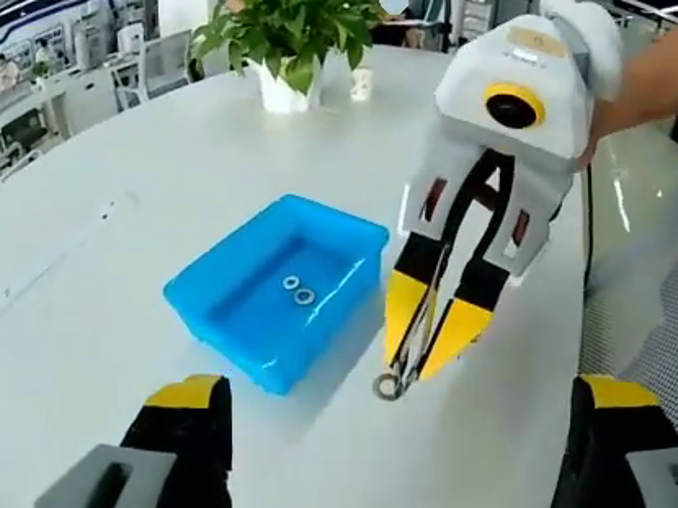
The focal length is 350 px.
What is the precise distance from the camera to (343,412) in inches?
9.01

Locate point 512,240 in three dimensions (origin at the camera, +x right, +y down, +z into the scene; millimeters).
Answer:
(85, -6, 156)

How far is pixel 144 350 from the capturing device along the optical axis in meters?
0.266

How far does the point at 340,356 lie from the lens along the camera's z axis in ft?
0.869

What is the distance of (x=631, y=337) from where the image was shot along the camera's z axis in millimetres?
215

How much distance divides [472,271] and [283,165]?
0.407 metres

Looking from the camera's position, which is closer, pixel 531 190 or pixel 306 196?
pixel 531 190

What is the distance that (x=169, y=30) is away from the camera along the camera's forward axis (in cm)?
282.3

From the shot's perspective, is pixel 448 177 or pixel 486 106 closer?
pixel 486 106

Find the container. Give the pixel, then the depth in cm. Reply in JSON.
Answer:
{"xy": [237, 307], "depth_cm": 30.2}

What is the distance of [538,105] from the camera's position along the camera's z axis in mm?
110

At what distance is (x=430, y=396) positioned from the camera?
0.233 metres

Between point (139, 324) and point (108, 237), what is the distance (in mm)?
175

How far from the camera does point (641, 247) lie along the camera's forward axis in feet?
0.813

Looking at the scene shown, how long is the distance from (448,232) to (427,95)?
0.781 m

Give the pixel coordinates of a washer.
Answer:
(389, 387)

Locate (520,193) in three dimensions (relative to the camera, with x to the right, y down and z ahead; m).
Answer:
(0.093, -0.031, 0.158)

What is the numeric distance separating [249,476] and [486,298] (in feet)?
0.622
